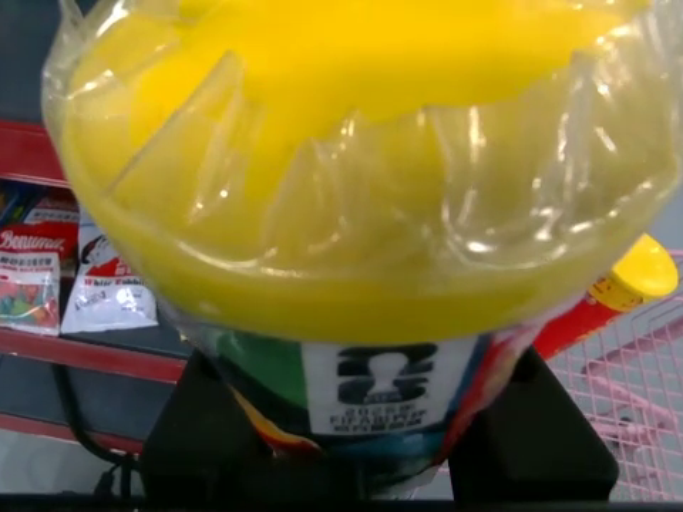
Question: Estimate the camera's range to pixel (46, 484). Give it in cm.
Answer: 94.5 centimeters

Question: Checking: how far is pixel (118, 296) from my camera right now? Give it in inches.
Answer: 25.3 inches

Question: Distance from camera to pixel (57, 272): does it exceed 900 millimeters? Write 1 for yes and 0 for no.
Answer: 0

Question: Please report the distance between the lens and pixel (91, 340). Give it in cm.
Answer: 63.6 centimeters

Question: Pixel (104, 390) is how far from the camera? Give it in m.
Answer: 0.981 meters

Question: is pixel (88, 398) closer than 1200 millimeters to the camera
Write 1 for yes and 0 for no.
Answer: 1

